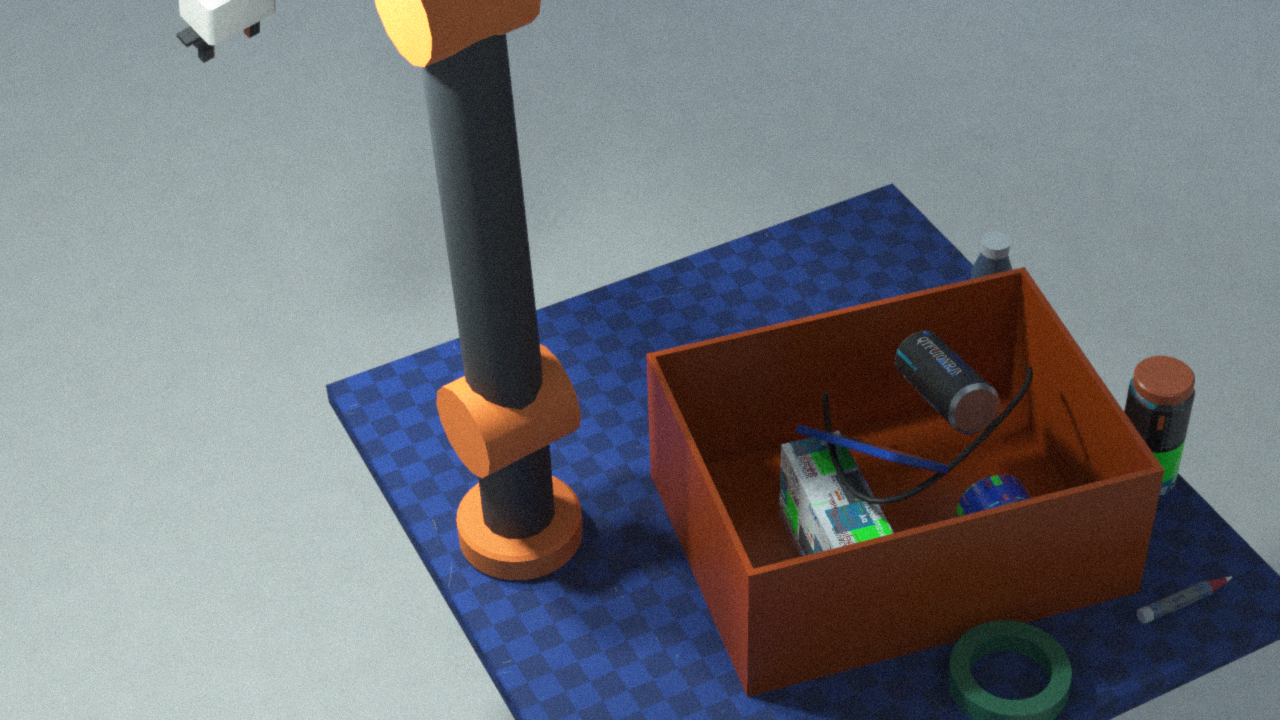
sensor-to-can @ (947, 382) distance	2.0 m
